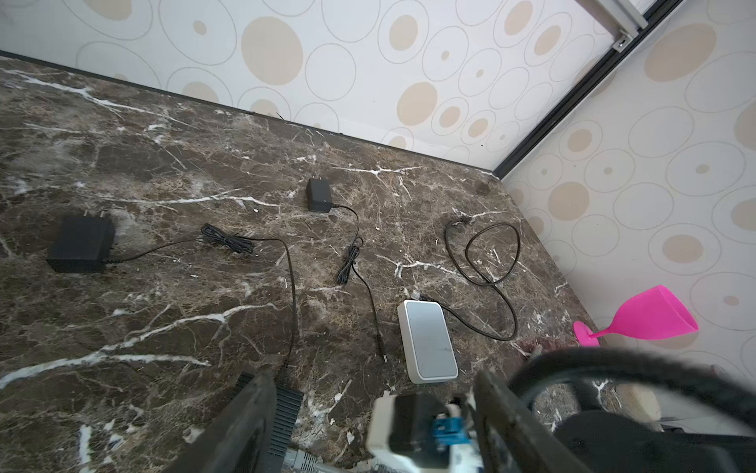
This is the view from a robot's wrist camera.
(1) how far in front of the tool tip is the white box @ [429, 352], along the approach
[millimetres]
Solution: Moving straight along its axis, the tool tip reaches the level of the white box @ [429, 352] after 197 mm.
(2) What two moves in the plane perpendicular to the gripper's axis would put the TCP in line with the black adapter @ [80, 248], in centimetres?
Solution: The alignment correction needed for the black adapter @ [80, 248] in the gripper's frame is 28.3 cm to the left and 3.7 cm down.
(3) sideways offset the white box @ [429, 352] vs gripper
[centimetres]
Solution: The lateral move that lines the hand up with the white box @ [429, 352] is 7.9 cm to the right.
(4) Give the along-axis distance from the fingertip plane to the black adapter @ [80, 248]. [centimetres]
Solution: Counting only the direction the gripper points, the black adapter @ [80, 248] is ahead of the jaw tips by 16.6 cm.
